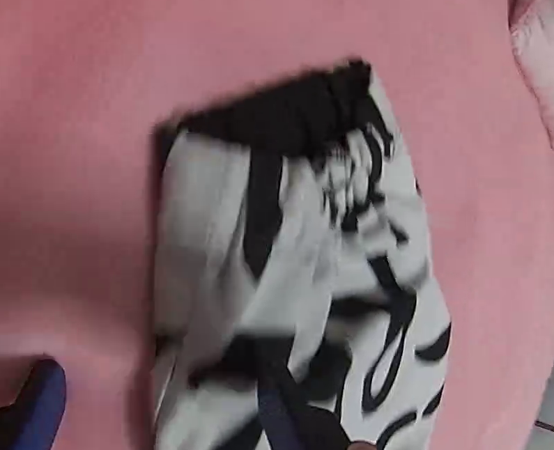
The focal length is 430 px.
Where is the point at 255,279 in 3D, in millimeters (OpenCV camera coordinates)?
(-6, 16, 122)

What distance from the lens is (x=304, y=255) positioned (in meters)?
0.134

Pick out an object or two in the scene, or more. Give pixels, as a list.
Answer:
- black cuff (289, 107)

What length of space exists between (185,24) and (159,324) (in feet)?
0.309

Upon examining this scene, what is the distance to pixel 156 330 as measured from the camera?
11.6cm

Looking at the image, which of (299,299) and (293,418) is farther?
(299,299)

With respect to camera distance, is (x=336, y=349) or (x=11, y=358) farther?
(x=336, y=349)

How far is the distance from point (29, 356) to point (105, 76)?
0.082 meters

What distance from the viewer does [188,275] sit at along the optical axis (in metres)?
0.117

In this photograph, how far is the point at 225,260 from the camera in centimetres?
11.9

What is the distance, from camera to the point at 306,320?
136 millimetres

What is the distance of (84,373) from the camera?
105 mm

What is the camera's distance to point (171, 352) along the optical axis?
0.116 meters

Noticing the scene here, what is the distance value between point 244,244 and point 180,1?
8.1cm

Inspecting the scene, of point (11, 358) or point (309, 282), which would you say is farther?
point (309, 282)

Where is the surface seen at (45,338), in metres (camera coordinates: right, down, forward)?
(-0.063, 0.031, 0.102)

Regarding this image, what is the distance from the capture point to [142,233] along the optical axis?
0.117m
